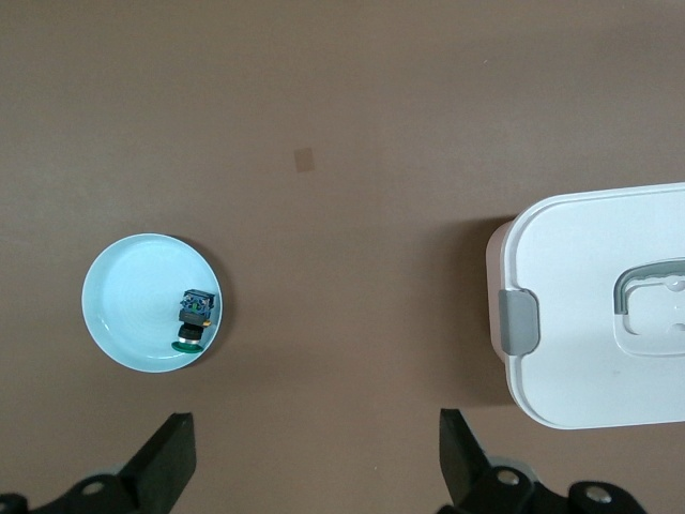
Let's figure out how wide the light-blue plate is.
184 millimeters
